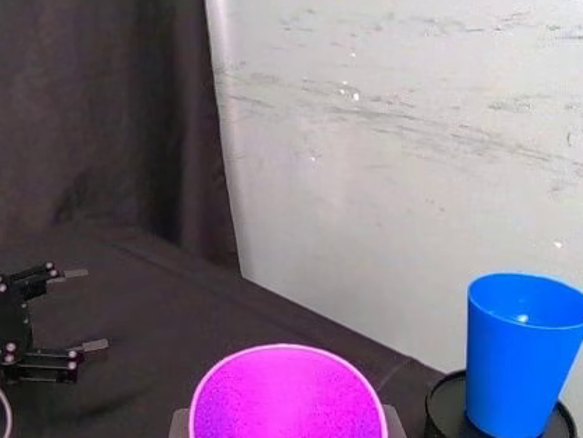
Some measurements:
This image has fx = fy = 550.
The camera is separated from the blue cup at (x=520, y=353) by 28.7cm.
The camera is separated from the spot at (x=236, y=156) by 108.4cm.
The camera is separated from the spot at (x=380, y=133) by 83.2cm.
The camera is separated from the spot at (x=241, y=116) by 104.1cm.
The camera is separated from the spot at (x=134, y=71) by 87.5cm.
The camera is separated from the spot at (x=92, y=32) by 81.3cm.
